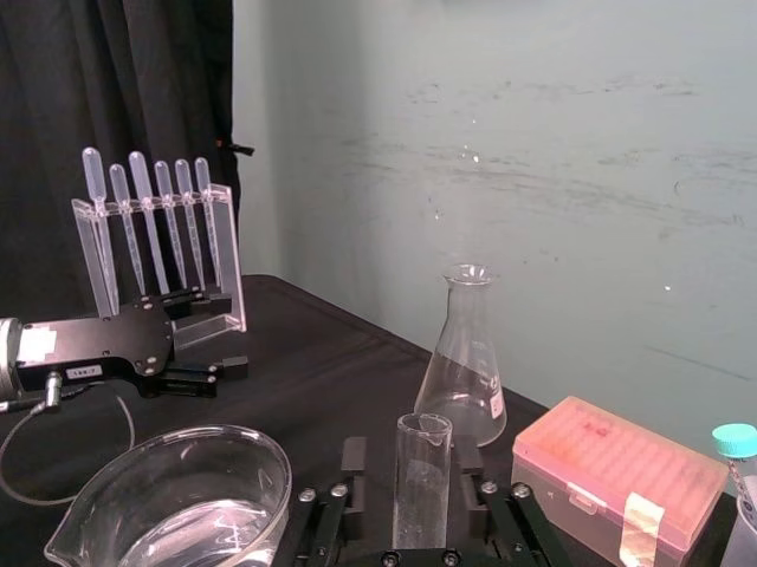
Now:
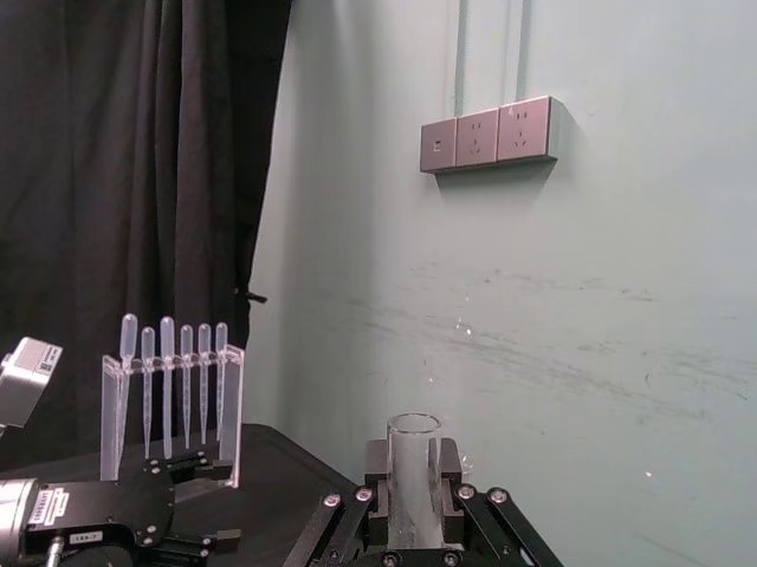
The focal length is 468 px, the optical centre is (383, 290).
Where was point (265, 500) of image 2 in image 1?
[275, 340]
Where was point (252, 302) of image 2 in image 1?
[238, 155]
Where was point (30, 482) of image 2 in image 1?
[7, 321]
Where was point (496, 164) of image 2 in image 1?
out of view
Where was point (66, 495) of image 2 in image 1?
[53, 333]
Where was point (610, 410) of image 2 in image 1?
[632, 226]
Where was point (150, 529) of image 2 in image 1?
[151, 360]
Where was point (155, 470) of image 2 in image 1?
[147, 306]
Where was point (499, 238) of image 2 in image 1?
[510, 40]
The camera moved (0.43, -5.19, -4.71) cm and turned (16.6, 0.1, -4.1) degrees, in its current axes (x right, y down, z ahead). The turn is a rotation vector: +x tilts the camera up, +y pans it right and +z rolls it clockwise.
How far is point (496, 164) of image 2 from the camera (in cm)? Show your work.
Same point in image 1: out of view, so can't triangulate
Depth ≈ 75.8 cm
